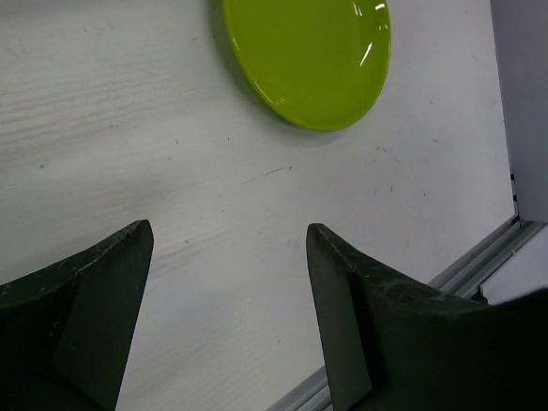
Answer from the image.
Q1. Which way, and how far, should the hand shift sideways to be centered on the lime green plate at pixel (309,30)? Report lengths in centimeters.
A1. right: 5.2 centimeters

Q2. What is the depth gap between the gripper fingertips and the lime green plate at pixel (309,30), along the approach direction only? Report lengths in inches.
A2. approx. 6.7 inches

